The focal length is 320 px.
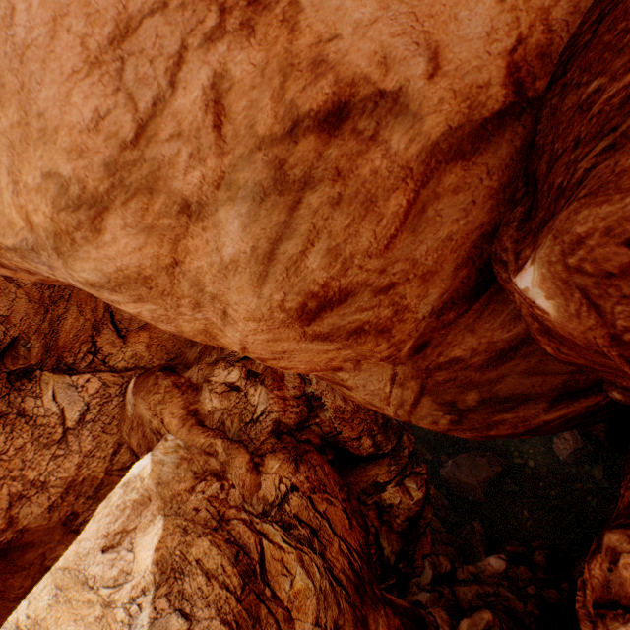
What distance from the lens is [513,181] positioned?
444 centimetres

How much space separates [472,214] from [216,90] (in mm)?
3957

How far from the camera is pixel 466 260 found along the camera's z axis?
17.4 ft

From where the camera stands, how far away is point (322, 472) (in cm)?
1277

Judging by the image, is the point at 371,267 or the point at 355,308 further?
the point at 355,308

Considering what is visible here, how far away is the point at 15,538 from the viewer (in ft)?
45.0

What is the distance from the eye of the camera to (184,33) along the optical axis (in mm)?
4086

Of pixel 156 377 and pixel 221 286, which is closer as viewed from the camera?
pixel 221 286

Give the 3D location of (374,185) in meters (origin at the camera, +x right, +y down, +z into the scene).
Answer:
(0.85, -1.84, 4.48)

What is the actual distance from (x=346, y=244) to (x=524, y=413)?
6.40 metres

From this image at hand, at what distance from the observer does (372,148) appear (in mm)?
4324

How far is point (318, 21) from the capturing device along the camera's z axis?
385cm

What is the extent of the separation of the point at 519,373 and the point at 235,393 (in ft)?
35.1

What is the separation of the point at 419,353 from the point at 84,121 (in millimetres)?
7027

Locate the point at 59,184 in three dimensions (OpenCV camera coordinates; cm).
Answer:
(-388, -198, 479)

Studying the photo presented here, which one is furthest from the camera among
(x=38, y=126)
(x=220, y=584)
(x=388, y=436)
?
(x=388, y=436)

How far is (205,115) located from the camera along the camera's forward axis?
432 centimetres

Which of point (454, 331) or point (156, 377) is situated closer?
point (454, 331)

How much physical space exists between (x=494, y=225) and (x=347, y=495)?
11665mm

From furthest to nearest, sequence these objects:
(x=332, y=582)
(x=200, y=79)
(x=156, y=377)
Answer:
(x=156, y=377) → (x=332, y=582) → (x=200, y=79)

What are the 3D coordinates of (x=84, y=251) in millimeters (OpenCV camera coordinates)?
(-3862, -1062, 5270)

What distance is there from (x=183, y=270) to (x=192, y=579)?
343 inches

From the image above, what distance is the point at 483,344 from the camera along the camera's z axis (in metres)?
6.48
